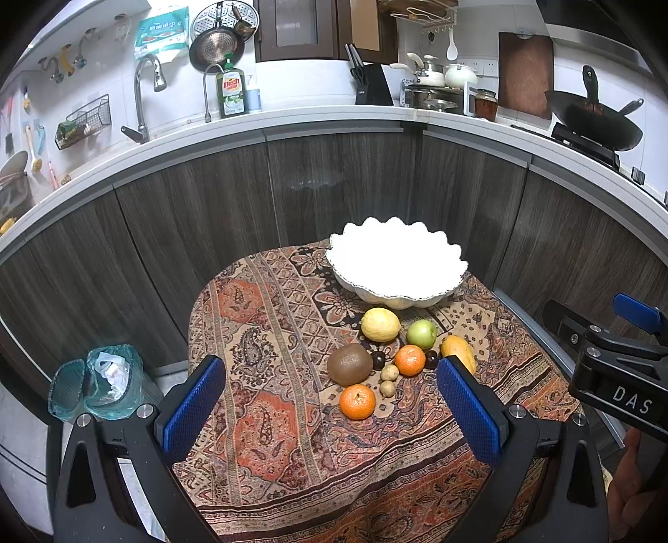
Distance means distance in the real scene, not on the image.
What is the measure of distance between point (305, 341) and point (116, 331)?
2.357 ft

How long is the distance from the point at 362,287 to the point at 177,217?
490 mm

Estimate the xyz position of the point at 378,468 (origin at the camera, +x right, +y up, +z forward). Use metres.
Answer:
(0.056, -0.217, 0.242)

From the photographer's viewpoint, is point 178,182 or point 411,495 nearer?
point 411,495

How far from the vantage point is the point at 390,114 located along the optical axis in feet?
1.895

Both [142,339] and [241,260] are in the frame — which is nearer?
[241,260]

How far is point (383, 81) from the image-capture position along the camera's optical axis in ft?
2.930

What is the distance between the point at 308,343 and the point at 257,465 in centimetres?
21.6

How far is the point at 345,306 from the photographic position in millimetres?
483

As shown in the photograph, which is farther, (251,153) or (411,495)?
(251,153)

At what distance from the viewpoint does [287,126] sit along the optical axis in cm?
52.9

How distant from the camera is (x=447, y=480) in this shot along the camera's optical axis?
0.225 metres

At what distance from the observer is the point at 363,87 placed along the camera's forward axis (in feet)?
2.988

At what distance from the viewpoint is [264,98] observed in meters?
0.858

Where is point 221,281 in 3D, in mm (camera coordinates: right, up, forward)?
(-249, 6, 545)

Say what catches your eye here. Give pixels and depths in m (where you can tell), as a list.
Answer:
- white scalloped bowl [397,267]: 0.556 m
- wok [593,121]
- teal bag [100,389]
- lemon [380,325]: 0.387 m
- small cloth-covered table [272,418]: 0.313 m
- mango [458,352]

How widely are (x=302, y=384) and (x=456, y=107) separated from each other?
117.2cm

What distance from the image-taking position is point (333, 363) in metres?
0.342
